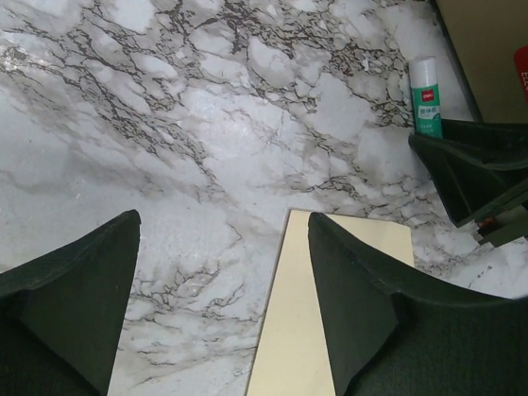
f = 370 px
Operator: Which direction, left or right, aligns the end effector with the glue stick @ column 424, row 110?
Robot: right
Operator: Distance of the envelope @ column 290, row 339 from the gripper fingertips?
Robot: approximately 18.8 centimeters
Operator: How far in the gripper's pointing direction does the glue stick @ column 424, row 110 lie beyond the fingertips?
Robot: approximately 15.1 centimeters
